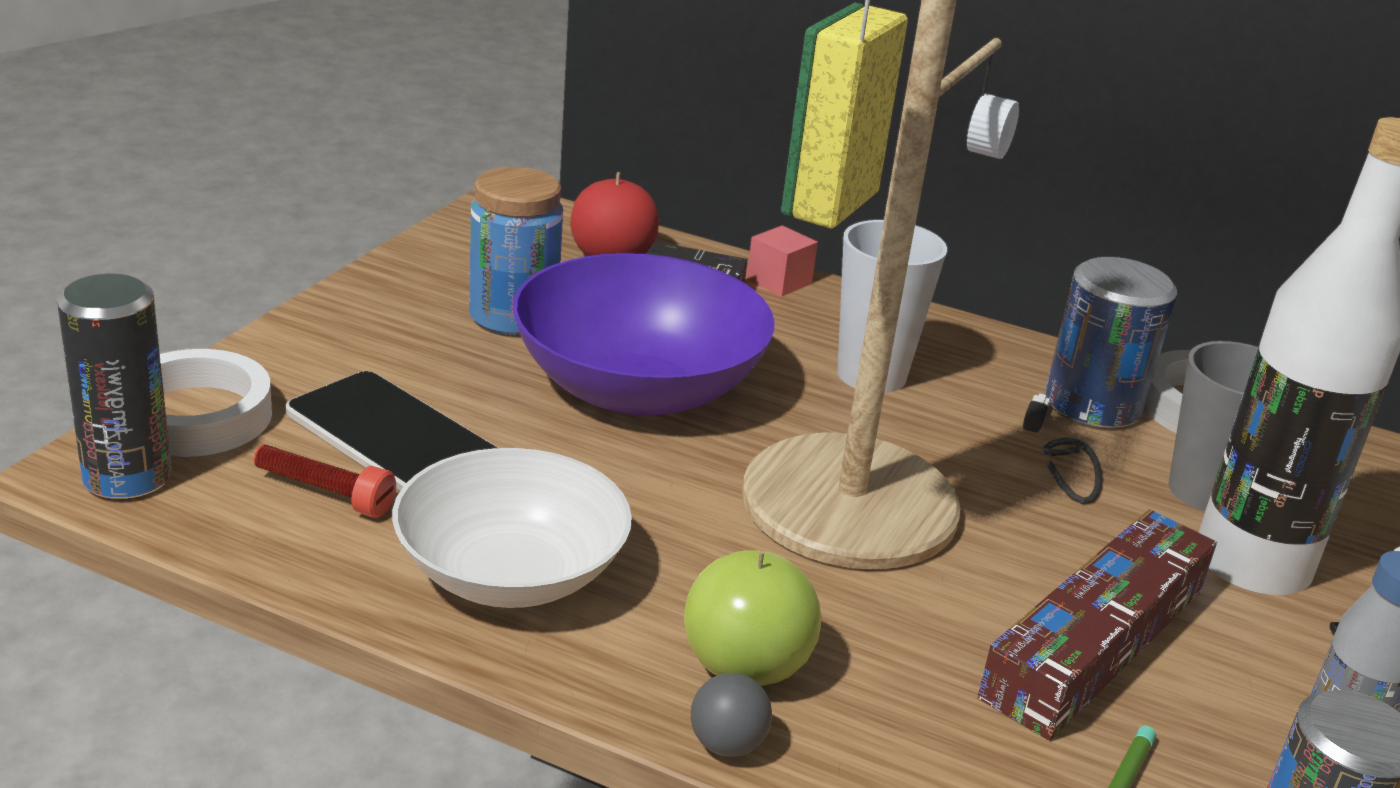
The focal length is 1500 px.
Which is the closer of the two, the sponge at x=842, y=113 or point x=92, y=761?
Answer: The sponge at x=842, y=113.
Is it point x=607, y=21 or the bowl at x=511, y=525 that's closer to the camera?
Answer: The bowl at x=511, y=525.
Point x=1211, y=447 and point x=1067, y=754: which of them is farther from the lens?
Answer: Point x=1211, y=447.
